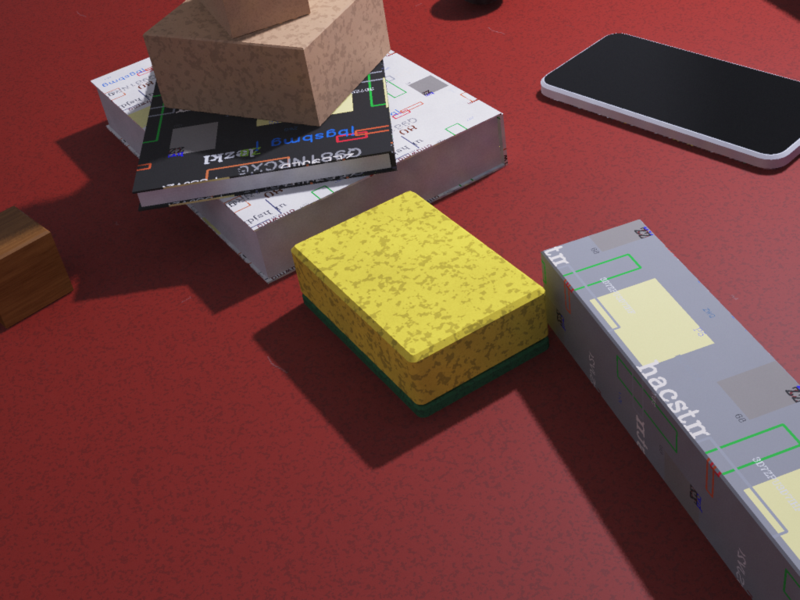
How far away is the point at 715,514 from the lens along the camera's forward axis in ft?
1.21

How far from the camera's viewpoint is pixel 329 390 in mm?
466

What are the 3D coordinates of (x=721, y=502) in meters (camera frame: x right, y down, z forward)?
(0.101, 0.064, 0.360)

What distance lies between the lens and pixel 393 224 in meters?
0.49

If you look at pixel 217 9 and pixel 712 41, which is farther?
pixel 712 41

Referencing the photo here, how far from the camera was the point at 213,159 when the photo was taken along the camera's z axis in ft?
1.77

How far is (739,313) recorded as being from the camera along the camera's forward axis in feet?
1.53

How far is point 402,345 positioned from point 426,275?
43 millimetres

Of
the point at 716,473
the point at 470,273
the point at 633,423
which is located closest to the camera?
the point at 716,473

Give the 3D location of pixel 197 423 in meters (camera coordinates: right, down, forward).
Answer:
(-0.082, 0.050, 0.461)

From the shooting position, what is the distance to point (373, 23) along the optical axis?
58.0 cm

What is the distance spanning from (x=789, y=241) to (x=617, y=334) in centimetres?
13.2

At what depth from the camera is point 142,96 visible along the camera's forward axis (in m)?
0.63

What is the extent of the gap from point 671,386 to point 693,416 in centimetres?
1.6

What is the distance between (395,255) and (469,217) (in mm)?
81

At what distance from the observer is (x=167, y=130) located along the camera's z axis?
1.871 ft

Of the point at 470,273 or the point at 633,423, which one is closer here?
the point at 633,423

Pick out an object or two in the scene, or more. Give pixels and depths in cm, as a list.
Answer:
- sponge [422, 301]: 45.1 cm
- box [268, 61]: 53.8 cm
